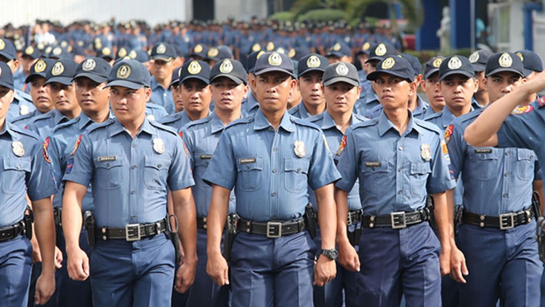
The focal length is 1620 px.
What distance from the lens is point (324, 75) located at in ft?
39.7

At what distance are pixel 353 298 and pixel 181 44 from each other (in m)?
42.0

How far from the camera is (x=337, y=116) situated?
1220cm

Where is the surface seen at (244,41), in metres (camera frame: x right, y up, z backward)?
(-0.97, 3.86, -55.84)

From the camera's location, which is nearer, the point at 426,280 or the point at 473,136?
the point at 473,136

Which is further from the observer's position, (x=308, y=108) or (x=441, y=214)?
(x=308, y=108)

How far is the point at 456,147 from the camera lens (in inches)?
448

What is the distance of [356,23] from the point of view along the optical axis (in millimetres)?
67438

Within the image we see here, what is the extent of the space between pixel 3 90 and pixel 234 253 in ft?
5.89

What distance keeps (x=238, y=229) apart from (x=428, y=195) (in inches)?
56.9

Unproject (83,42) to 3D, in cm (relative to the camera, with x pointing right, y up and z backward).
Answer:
(-624, 367, -5344)

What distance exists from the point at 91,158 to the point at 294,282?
4.92 ft

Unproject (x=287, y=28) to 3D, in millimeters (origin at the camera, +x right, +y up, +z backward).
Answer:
(559, 4627, -59990)

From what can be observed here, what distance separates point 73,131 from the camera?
11954mm

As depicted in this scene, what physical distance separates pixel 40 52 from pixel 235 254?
16.9m

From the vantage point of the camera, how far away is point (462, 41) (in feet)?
176

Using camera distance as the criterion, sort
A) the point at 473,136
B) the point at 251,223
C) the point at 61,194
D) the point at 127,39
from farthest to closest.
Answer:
the point at 127,39
the point at 61,194
the point at 251,223
the point at 473,136

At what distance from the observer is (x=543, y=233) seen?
8305mm

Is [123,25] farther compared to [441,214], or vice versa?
[123,25]

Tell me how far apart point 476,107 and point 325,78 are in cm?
180

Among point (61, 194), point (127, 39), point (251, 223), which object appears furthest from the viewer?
point (127, 39)

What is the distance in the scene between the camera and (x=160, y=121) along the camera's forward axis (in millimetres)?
14123

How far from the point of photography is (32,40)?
4779 centimetres
